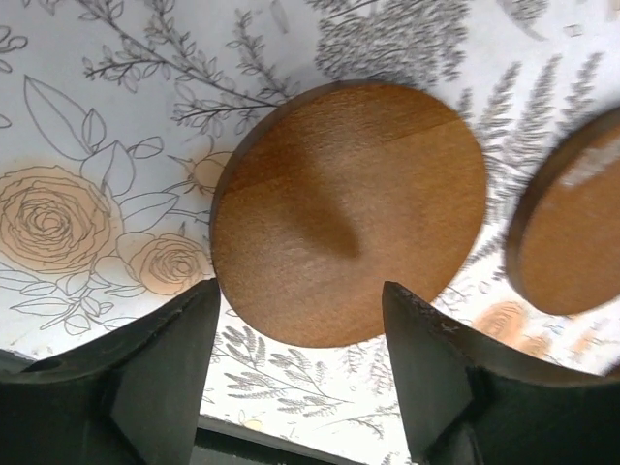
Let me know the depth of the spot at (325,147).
Estimated at 0.137 metres.
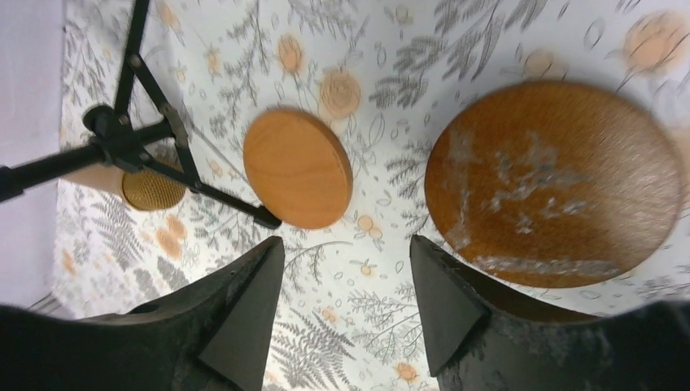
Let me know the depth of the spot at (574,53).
Estimated at 0.146 metres.
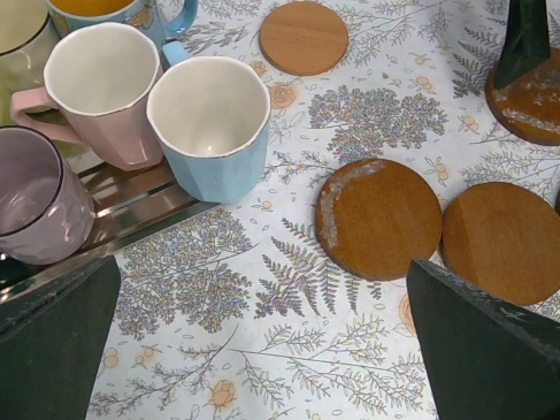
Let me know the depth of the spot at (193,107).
Estimated at 0.370 metres.
